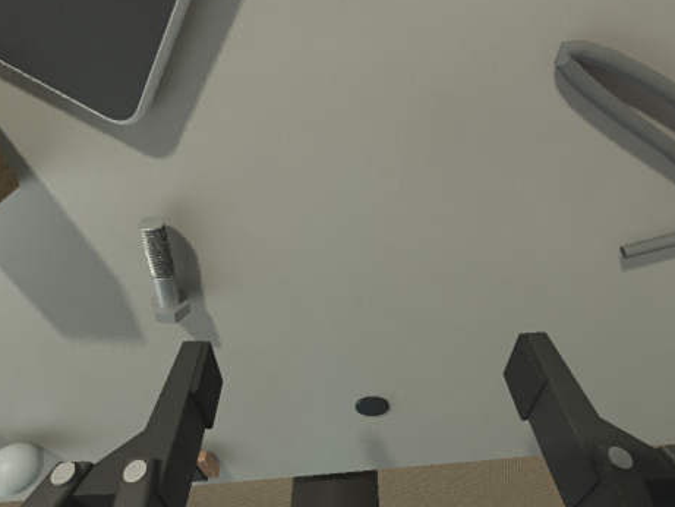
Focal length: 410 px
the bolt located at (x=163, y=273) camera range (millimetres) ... 176
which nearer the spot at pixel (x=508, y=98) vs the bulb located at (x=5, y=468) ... spot at pixel (x=508, y=98)
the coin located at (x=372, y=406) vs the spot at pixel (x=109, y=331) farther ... coin located at (x=372, y=406)
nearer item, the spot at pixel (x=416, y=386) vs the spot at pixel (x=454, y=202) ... spot at pixel (x=454, y=202)
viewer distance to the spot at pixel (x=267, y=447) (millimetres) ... 307
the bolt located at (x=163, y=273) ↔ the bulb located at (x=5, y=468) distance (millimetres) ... 234
